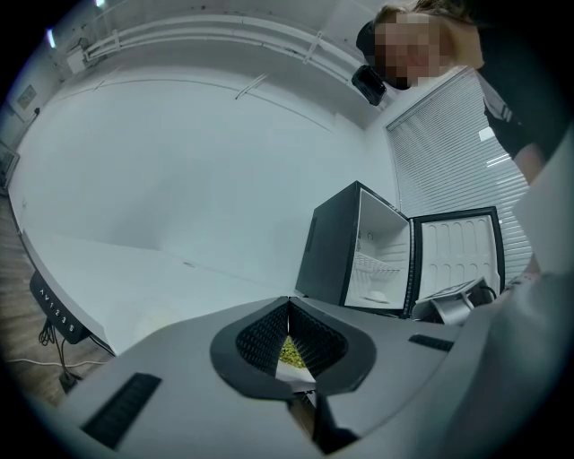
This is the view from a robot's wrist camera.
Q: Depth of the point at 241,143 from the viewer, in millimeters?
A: Depth: 772 millimeters.
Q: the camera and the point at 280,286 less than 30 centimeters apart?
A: Nope.
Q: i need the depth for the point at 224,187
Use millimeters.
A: Its depth is about 687 millimeters.
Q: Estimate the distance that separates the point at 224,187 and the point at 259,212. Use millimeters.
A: ~238 millimeters
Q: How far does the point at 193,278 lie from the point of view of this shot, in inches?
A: It's about 18.4 inches away.
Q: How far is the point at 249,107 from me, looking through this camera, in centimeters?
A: About 86.0 centimeters from the camera.
